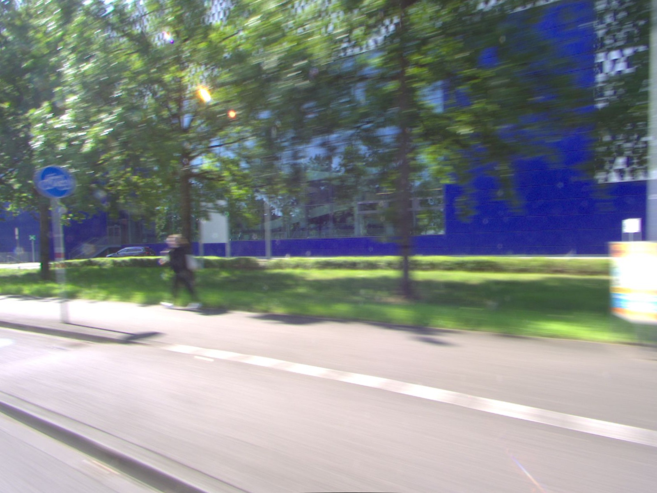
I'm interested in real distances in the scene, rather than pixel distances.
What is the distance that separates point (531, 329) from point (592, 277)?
10249 mm

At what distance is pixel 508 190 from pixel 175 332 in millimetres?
8985

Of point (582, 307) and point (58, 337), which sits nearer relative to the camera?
point (58, 337)

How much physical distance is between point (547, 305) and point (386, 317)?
4416 millimetres

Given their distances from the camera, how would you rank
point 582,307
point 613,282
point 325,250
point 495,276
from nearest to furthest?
point 582,307, point 613,282, point 495,276, point 325,250

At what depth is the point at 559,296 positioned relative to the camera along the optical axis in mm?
10262

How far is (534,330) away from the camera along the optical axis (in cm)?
554

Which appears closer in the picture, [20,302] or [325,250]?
[20,302]

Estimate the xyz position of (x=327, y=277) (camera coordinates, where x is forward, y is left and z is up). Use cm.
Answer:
(1754, 1, -128)

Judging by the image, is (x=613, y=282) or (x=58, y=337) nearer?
(x=58, y=337)

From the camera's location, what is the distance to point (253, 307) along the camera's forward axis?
8587mm

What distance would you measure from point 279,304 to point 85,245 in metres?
51.4

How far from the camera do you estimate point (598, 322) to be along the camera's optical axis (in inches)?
255

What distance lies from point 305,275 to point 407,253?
8763 mm

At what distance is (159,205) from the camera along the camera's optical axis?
23896mm

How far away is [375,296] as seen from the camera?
1159cm

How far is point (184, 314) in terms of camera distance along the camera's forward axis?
8.53 meters

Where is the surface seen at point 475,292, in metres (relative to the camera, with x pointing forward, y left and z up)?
(11.97, -4.45, -1.34)

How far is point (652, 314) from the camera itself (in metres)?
4.30

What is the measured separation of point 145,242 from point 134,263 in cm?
3305

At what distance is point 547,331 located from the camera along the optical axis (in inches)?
213

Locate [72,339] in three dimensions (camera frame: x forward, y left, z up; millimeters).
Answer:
(7088, 4355, -1532)

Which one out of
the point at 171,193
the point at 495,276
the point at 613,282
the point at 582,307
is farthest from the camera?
the point at 171,193
